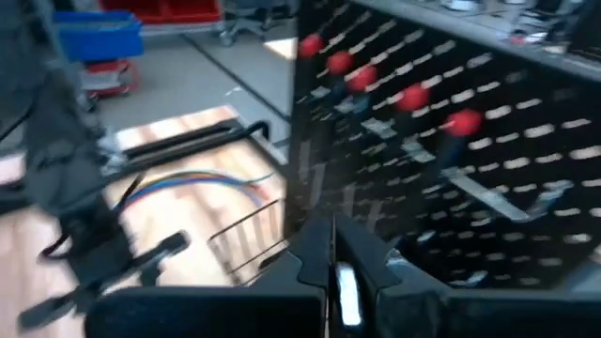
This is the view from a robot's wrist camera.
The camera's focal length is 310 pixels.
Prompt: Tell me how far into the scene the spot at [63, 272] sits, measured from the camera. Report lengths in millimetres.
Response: Approximately 484 millimetres.

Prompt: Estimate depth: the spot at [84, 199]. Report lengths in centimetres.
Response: Approximately 31.9 centimetres.

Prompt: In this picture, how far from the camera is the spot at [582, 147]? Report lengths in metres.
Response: Approximately 0.172 metres.

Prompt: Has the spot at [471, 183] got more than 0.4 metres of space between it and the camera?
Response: No.

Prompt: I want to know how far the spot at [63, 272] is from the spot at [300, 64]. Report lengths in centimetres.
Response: Approximately 49.8 centimetres.

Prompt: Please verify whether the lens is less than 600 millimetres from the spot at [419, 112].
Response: Yes.

